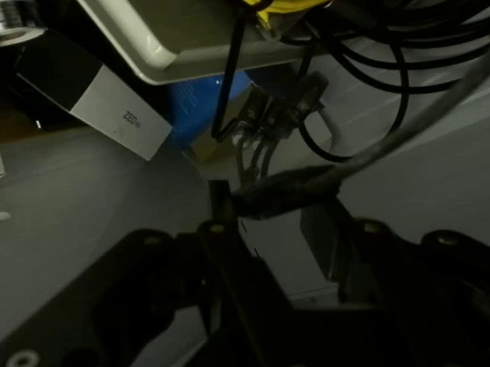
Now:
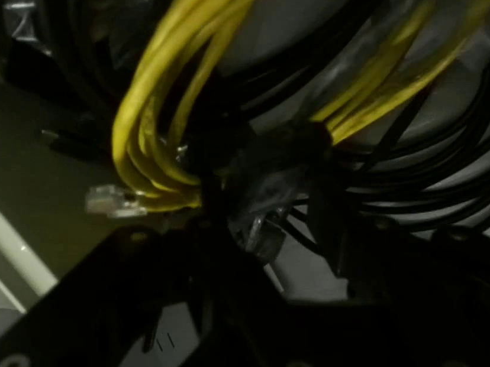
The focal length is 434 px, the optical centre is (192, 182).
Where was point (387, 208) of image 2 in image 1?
[424, 45]
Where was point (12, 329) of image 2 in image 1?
on the gripper
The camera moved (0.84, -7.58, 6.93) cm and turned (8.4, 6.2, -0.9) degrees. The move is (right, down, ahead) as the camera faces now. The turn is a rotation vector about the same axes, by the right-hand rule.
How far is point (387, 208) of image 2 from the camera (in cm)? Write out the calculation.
Same point in image 1: (424, 45)
Lens distortion: small
Corrected for the turn = (424, 45) rotated by (-8.4, -6.2, 0.9) degrees = (362, 120)
Shift in y = 120 - 208 = -88 px
Pixels from centre = 120 - 182 = -62 px
Depth = (focal length * move down - pixels from centre * move ahead) / shift = (434 * (-7.58) - (-62) * 6.93) / (-88) = (-3289.72 - (-429.66)) / (-88) = -2860.06 / (-88) = 32.5 cm
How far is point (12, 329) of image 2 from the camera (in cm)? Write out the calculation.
Same point in image 1: it moves with the camera, so can't triangulate
Depth by eye ~ 8.5 cm
